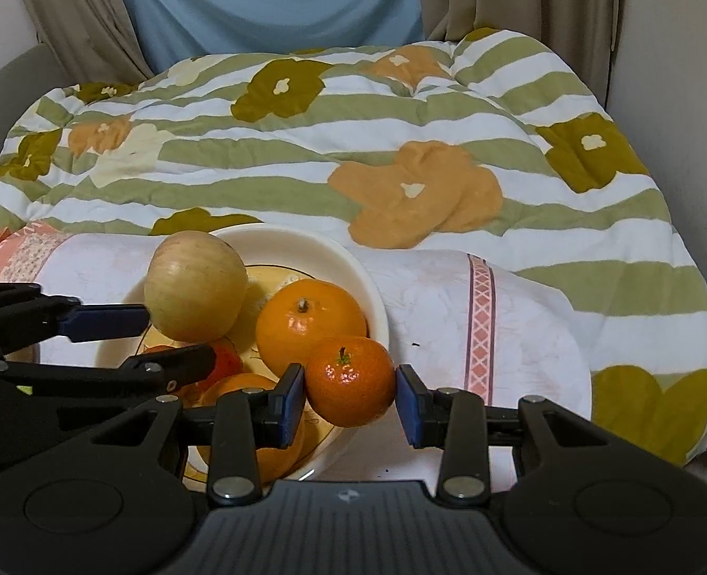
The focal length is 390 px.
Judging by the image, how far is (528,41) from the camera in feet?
2.48

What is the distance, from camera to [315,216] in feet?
1.96

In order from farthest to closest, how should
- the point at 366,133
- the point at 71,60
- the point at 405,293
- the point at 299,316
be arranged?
the point at 71,60 > the point at 366,133 > the point at 405,293 > the point at 299,316

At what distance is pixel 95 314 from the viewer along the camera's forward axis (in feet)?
0.52

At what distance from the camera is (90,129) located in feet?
2.98

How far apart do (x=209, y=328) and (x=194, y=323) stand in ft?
0.04

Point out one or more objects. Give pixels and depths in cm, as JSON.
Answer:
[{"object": "apple", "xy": [194, 285], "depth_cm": 21.3}, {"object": "small mandarin", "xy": [350, 380], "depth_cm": 13.3}, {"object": "flowered striped quilt", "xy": [394, 130], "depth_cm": 68.4}, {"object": "white-pink cloth", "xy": [478, 314], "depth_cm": 24.7}]

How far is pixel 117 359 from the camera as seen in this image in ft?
0.79

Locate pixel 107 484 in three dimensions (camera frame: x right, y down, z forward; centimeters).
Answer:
(-3.9, 3.2, 4.8)

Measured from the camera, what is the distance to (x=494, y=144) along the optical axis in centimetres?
61.5

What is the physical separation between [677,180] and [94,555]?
1.09 meters

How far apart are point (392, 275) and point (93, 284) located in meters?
0.28

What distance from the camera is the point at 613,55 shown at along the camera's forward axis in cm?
88.2

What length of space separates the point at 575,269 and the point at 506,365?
309mm

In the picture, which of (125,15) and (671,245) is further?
(125,15)

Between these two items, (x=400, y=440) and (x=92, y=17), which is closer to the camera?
(x=400, y=440)

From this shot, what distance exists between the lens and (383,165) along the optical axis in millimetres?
661

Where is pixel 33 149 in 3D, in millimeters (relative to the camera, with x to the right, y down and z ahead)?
(-1009, -431, 872)
